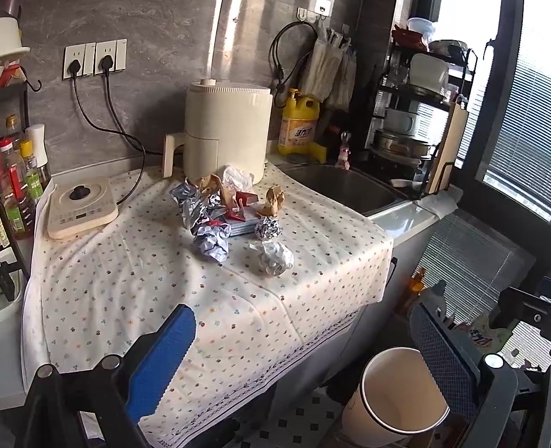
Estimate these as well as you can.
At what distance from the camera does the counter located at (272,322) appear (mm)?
402 mm
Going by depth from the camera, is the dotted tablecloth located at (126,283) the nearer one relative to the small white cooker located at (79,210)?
yes
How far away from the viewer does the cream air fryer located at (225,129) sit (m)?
0.576 m
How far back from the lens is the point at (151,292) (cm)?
36.7 cm
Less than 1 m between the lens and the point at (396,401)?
yes
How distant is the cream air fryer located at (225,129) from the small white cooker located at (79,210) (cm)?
37.1 cm
